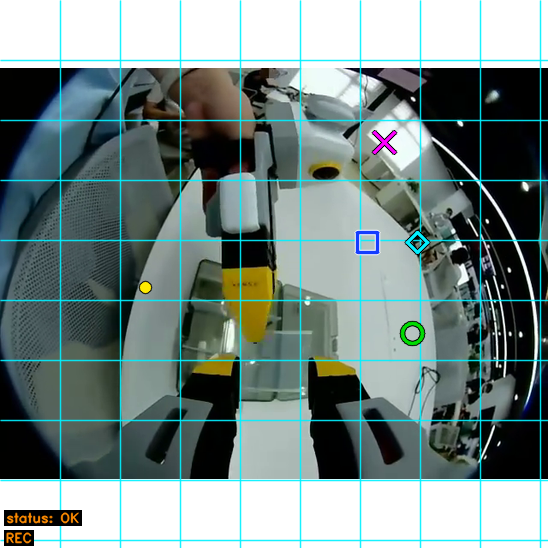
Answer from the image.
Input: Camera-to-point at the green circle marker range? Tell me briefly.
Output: Approximately 497 mm.
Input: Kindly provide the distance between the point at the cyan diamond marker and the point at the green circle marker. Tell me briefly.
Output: Straight line: 3730 mm.
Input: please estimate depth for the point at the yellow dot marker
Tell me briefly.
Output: Maybe 200 mm.
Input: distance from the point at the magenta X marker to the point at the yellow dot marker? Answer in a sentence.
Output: I'd say 5323 mm.
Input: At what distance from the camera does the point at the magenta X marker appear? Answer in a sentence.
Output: I'd say 2986 mm.
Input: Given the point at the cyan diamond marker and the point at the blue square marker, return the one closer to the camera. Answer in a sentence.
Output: That would be the point at the blue square marker.
